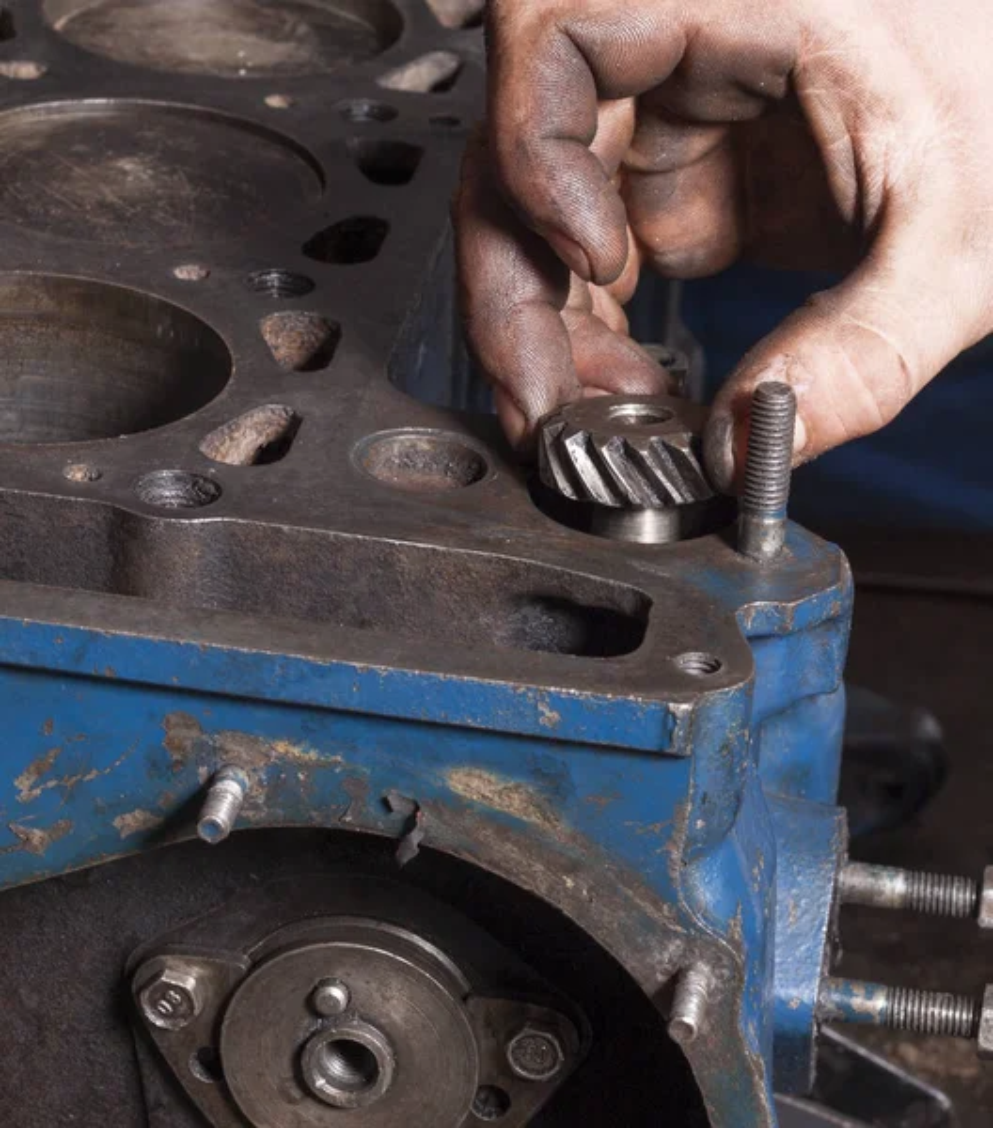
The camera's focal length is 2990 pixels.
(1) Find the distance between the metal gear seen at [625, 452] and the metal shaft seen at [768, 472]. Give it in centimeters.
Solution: about 3.6cm
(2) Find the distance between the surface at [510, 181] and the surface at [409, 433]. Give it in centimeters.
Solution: about 6.5cm
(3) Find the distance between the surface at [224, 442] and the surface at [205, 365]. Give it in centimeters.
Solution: about 6.9cm
